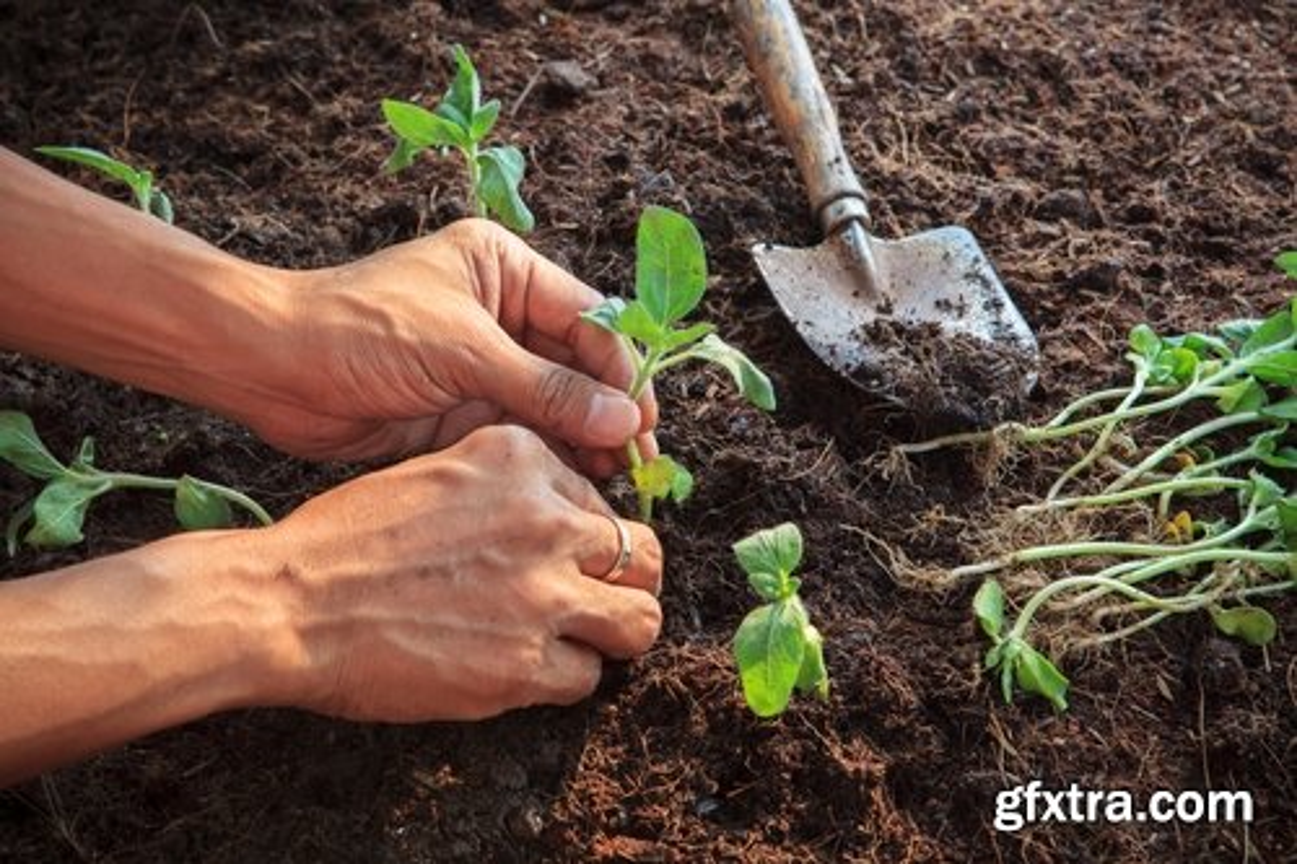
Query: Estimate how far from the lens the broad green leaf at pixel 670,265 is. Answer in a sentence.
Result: The broad green leaf at pixel 670,265 has a depth from the camera of 780 millimeters.
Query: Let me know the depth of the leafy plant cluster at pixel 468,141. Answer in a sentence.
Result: Along the camera's viewing axis, the leafy plant cluster at pixel 468,141 is 844 millimeters out.
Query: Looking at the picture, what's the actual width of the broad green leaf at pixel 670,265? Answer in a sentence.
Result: From the image, the width of the broad green leaf at pixel 670,265 is estimated at 23 millimeters.
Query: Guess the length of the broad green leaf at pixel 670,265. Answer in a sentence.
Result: From one end to the other, the broad green leaf at pixel 670,265 is roughly 37 millimeters.
